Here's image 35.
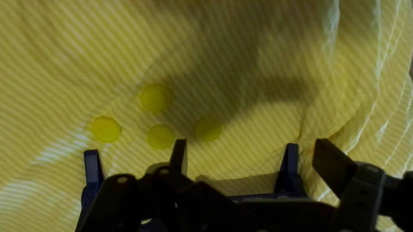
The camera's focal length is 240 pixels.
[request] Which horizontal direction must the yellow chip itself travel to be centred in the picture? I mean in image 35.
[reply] Right
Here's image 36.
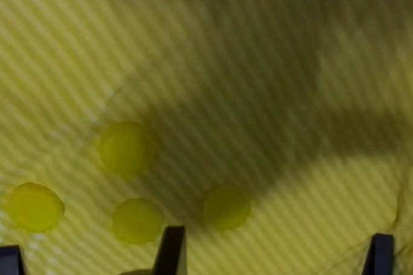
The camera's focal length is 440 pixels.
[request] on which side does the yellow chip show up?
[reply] Left
